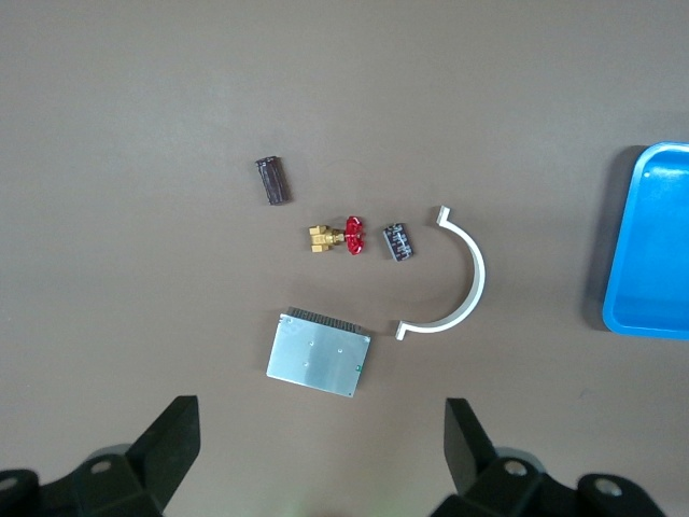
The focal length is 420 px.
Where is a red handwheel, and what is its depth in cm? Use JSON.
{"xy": [355, 226], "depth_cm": 54.9}
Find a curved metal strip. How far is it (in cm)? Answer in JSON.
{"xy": [463, 311], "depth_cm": 58.7}
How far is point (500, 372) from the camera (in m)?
0.63
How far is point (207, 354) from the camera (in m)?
0.64
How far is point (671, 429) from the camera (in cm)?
64.4
